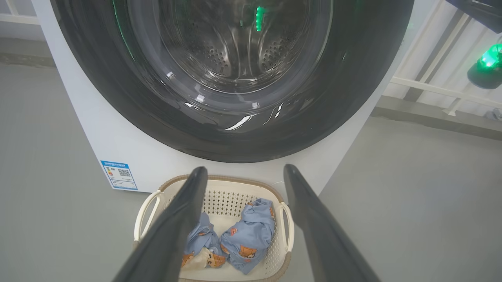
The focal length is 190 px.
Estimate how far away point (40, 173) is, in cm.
53.5
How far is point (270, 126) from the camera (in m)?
0.355
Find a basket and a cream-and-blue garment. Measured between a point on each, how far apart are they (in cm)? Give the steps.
Basket: pixel (230, 191), depth ≈ 48.8 cm
Cream-and-blue garment: pixel (246, 239), depth ≈ 40.4 cm
Offset across the image ≈ 8.8 cm
Depth offset = 48.8 - 40.4 = 8.4 cm
Total distance = √(offset across the image² + depth offset²) = √(8.8² + 8.4²) = 12.2 cm
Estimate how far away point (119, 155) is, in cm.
43.7
